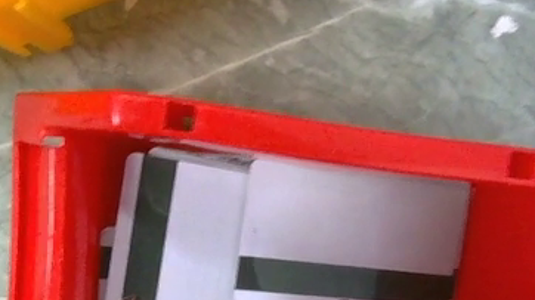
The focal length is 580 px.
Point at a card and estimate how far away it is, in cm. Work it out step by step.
Location: (331, 234)
Endpoints: (242, 230), (460, 254)
Size in the image = sqrt((460 - 242)^2 + (254 - 230)^2) = 219 px
Physical size ≈ 8.7 cm
Depth = focal length * physical size / size in the image = 580 * 8.7 / 219 = 23.0 cm
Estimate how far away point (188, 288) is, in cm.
21.6
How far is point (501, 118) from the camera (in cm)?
22.8
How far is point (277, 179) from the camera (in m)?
0.209
